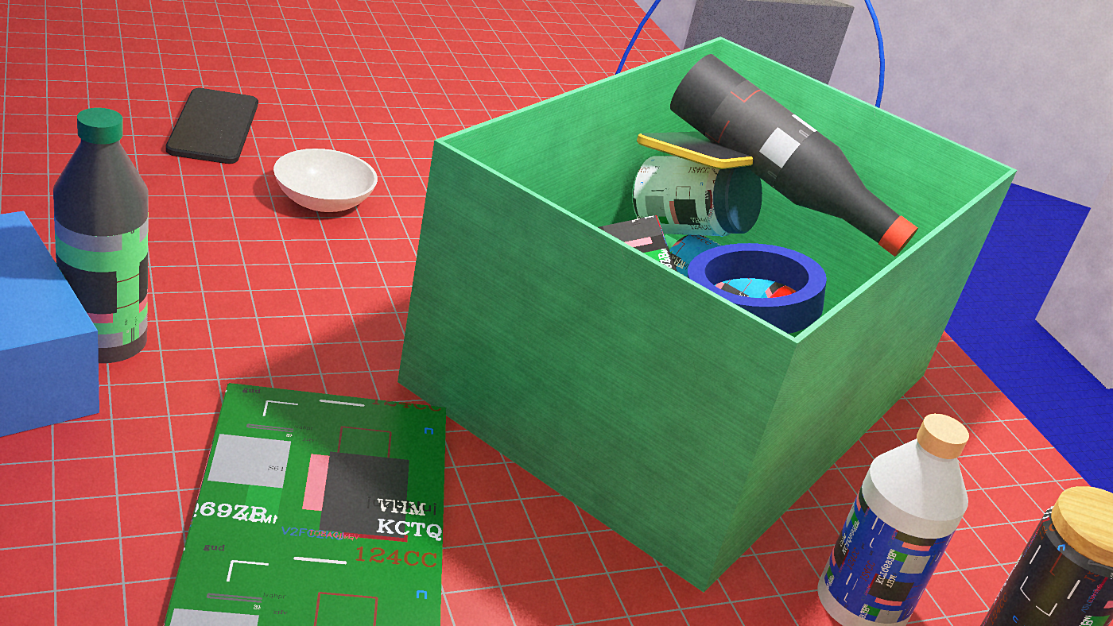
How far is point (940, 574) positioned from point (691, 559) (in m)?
0.209

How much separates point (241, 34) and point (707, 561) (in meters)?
0.946

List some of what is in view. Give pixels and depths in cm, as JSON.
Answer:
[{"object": "phone", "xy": [212, 126], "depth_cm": 125.6}, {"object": "bowl", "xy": [324, 179], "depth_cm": 121.6}]

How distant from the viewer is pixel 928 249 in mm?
901

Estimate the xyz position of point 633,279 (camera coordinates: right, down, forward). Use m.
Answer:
(0.050, -0.022, 0.796)

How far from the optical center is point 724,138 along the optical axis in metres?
1.038

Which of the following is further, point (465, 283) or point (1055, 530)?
point (465, 283)

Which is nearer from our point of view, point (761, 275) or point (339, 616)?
point (339, 616)

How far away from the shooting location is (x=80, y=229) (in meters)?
0.866

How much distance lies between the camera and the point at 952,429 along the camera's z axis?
79.1 cm

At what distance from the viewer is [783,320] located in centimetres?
85.9

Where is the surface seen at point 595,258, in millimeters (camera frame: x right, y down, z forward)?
(26, -36, 810)

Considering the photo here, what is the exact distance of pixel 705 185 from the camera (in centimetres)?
105.8

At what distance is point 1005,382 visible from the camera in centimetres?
286.3

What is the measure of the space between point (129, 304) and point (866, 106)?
0.644 meters

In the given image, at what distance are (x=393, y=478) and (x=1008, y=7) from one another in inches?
127.50

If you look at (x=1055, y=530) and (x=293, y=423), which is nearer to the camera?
(x=1055, y=530)

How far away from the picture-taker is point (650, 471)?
2.780 ft
